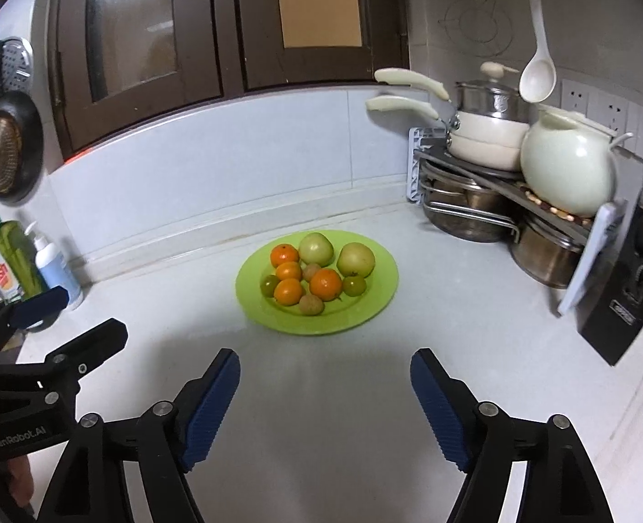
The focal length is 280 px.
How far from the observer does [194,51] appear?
1.214 feet

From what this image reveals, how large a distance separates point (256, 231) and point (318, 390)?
34.9 centimetres

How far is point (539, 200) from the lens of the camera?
0.939 feet

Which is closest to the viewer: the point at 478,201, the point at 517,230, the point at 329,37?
the point at 517,230

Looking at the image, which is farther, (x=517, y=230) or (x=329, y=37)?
(x=329, y=37)

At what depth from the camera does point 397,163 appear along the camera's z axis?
0.557 m

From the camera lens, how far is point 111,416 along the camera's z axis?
0.220 metres

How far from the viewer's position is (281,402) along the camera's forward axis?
0.247 metres

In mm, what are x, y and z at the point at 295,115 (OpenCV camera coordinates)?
(-46, -257, 445)

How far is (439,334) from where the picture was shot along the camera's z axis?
0.298m

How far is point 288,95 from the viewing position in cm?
42.2

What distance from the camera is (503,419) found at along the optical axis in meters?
0.059

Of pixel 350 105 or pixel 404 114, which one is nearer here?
pixel 350 105

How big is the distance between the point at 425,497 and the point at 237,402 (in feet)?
0.656

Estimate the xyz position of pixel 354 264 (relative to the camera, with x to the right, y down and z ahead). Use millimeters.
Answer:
(42, 4, 360)

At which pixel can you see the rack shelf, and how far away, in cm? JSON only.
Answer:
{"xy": [504, 189], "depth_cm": 33.0}

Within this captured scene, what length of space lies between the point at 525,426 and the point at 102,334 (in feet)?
0.599

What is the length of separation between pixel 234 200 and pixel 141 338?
11.50 inches

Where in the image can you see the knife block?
(630, 276)
